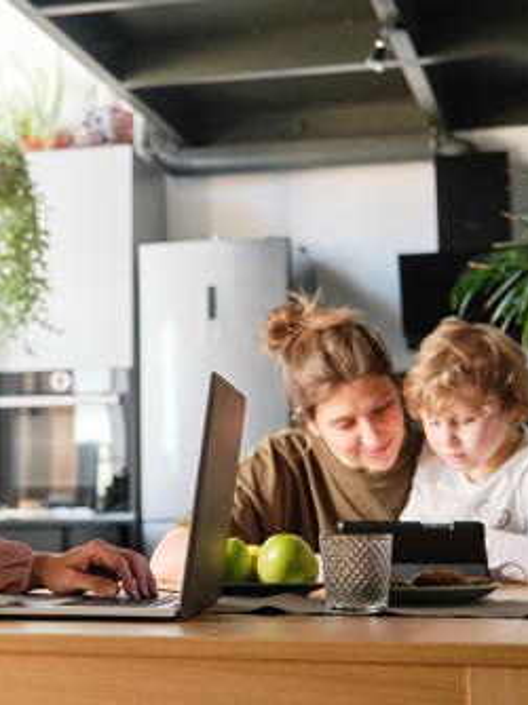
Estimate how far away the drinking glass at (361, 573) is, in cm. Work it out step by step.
Edge pixels: (359, 533), (359, 614)
Real size ≈ 9.2 cm
Size in the image = 614 - 533 = 81 px
Focal length ≈ 1430 px
Distance = focal length · real size / size in the image = 1430 · 9.2 / 81 = 162.4 cm
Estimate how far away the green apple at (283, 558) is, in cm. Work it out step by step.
Edge pixels: (255, 561), (317, 561)
Real size ≈ 8.5 cm
Size in the image = 317 - 255 = 62 px
Distance = focal length · real size / size in the image = 1430 · 8.5 / 62 = 196.0 cm
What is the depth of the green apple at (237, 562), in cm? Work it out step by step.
Edge pixels: (237, 538), (237, 582)
Real size ≈ 6.3 cm
Size in the image = 582 - 538 = 44 px
Distance = focal length · real size / size in the image = 1430 · 6.3 / 44 = 204.8 cm
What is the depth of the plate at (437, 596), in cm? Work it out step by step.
Edge pixels: (389, 593), (494, 591)
Real size ≈ 12.8 cm
Size in the image = √((494 - 389)² + (593 - 591)²) = 105 px
Distance = focal length · real size / size in the image = 1430 · 12.8 / 105 = 174.3 cm
